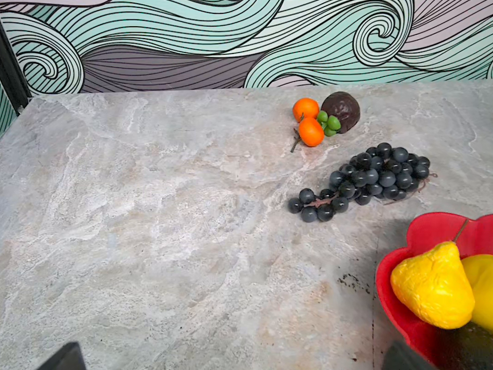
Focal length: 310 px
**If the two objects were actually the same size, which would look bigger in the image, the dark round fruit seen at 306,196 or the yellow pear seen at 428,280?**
the yellow pear

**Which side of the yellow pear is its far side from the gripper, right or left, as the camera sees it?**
right

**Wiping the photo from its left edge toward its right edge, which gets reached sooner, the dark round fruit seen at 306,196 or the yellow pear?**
the dark round fruit

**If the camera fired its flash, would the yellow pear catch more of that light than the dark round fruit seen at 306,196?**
yes

